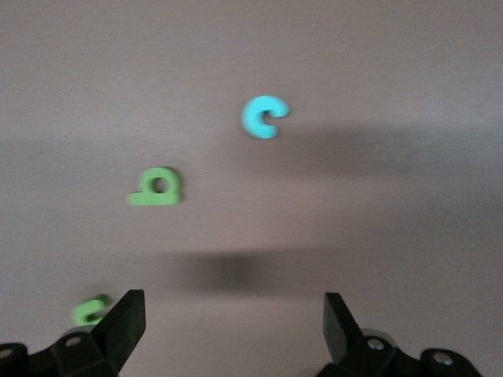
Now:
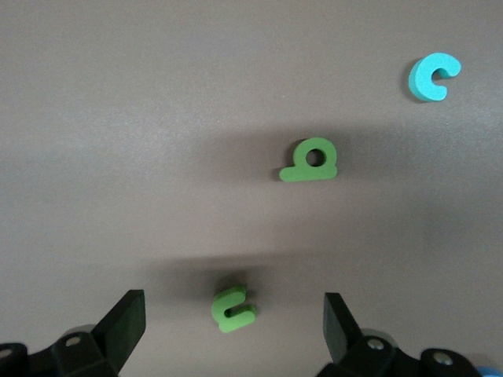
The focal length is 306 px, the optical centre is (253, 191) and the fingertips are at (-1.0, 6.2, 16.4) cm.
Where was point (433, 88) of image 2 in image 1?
[263, 127]
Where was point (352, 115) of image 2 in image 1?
[192, 149]
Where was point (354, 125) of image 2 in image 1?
[193, 158]
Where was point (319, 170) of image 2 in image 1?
[163, 197]
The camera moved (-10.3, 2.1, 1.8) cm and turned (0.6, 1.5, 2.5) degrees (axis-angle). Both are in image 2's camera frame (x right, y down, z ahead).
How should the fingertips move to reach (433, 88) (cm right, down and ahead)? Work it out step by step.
Same point in image 1: (263, 127)
Lens distortion: small
With the camera's turn undone = (263, 127) rotated by (-0.6, -1.5, -2.5) degrees = (252, 130)
Parallax in x = 252 - 433 = -181 px
Pixels from centre = 252 - 253 = -1 px
Depth = (focal length * move right - pixels from centre * move ahead) / parallax = (306 * (-10.3) - (-1) * 1.8) / (-181) = (-3151.8 - (-1.8)) / (-181) = -3150 / (-181) = 17.4 cm
Right of the camera ~ 10.3 cm
Down from the camera ~ -6.0 cm
Offset = (right, down, depth) - fingertips = (10.3, -6.0, 17.4) - (-1.0, 6.2, 16.4) = (11.3, -12.2, 1.0) cm
Is that point where the fingertips would close? no
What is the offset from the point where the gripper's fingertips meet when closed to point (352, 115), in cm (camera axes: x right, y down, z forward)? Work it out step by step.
Same point in image 1: (192, 149)
Lens distortion: small
With the camera's turn undone = (192, 149) rotated by (-0.6, -1.5, -2.5) degrees = (182, 155)
Parallax in x = 182 - 352 = -170 px
Pixels from centre = 182 - 253 = -71 px
Depth = (focal length * move right - pixels from centre * move ahead) / parallax = (306 * (-10.3) - (-71) * 1.8) / (-170) = (-3151.8 - (-127.8)) / (-170) = -3024 / (-170) = 17.8 cm
Right of the camera = (x - centre x) * depth / focal length = (352 - 253) * 17.8 / 306 = 5.8 cm
Down from the camera = (y - centre y) * depth / focal length = (115 - 191) * 17.8 / 306 = -4.4 cm
Offset = (right, down, depth) - fingertips = (5.8, -4.4, 17.8) - (-1.0, 6.2, 16.4) = (6.8, -10.6, 1.4) cm
Is that point where the fingertips would close? no
